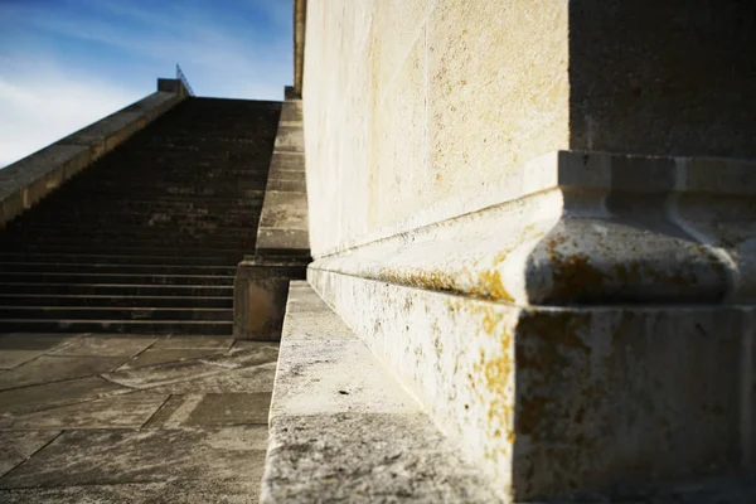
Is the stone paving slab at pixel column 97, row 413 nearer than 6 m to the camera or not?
Yep.
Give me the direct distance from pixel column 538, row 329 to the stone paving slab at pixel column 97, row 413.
Roughly 3.37 m in a straight line.
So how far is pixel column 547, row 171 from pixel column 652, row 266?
Straight line: 0.48 m.
